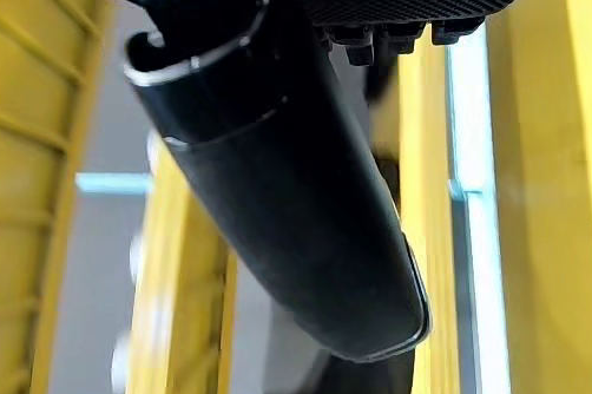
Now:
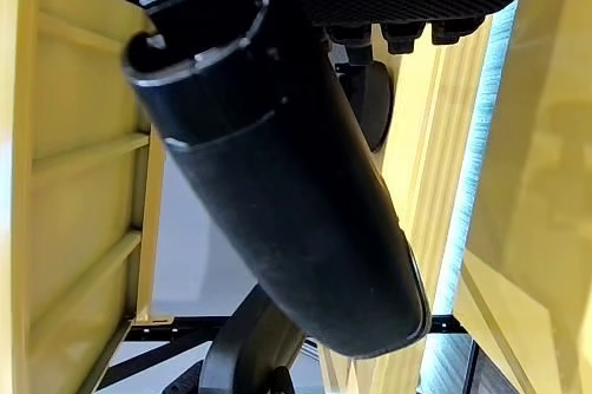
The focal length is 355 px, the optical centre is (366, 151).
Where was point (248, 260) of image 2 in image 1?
on the gripper
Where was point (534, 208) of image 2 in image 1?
[565, 366]
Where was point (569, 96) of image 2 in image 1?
[558, 257]
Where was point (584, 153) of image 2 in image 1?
[586, 311]
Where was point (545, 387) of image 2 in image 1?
out of view
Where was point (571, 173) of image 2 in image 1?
[583, 331]
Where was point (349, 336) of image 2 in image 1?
on the gripper
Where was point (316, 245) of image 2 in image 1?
on the gripper
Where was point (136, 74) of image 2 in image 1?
on the gripper
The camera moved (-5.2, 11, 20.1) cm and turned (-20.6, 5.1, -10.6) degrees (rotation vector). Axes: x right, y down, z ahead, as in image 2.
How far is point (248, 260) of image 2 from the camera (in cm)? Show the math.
Match in image 1: it moves with the camera, so can't triangulate
Depth: about 7.5 cm
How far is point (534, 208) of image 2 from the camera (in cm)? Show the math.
Match in image 1: (565, 366)
Lens distortion: small
Without the rotation = (565, 366) rotated by (20.6, -5.1, 10.6) degrees = (477, 237)
Disparity in x = 477 - 534 = -57 px
Pixels from centre = 477 - 366 = 111 px
Depth = (focal length * move right - pixels from centre * move ahead) / disparity = (355 * (-5.2) - 111 * 20.1) / (-57) = (-1846 - 2231.1) / (-57) = -4077.1 / (-57) = 71.5 cm
